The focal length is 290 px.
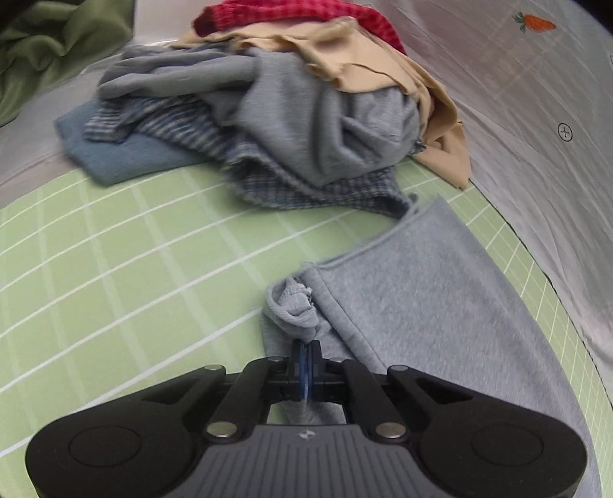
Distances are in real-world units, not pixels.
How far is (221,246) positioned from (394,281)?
0.136 meters

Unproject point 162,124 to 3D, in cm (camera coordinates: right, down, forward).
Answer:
(-13.0, -14.0, 20.9)

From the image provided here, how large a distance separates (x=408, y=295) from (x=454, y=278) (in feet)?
0.213

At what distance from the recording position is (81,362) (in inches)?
5.07

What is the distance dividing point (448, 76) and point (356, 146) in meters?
0.395

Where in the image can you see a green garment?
[46, 50]

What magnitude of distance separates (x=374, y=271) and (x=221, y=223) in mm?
125

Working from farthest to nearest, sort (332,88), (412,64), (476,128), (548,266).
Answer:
(476,128) > (548,266) > (412,64) > (332,88)

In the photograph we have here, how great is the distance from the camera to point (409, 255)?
242 millimetres

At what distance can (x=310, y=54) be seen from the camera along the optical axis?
6.32 inches

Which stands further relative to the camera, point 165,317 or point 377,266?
point 377,266

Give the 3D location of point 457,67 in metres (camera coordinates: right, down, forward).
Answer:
(0.269, -0.375, 0.349)

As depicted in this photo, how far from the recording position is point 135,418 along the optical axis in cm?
5.8

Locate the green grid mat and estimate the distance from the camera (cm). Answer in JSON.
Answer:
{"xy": [115, 276], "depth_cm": 16.4}

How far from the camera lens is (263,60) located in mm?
170

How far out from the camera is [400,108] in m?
0.213

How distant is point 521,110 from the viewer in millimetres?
304

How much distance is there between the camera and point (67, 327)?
135 millimetres

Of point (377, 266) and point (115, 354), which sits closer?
point (115, 354)
